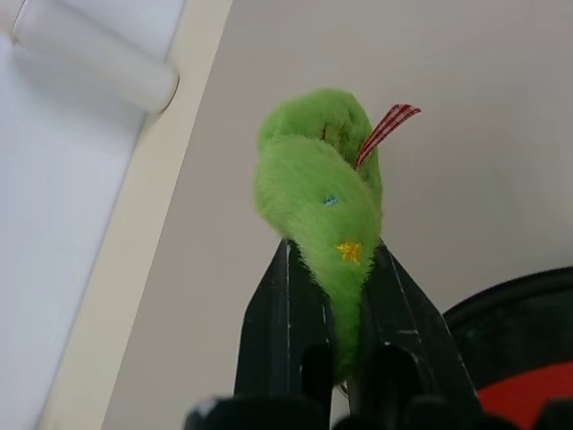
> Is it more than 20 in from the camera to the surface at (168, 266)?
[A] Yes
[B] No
[B]
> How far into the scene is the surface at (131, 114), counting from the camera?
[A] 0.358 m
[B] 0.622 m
[B]
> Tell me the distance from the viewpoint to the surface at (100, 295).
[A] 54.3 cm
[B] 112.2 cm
[A]
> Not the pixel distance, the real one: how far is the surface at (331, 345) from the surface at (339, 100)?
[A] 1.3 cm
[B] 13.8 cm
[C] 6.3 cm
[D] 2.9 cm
[C]
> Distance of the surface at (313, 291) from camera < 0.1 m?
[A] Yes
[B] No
[A]
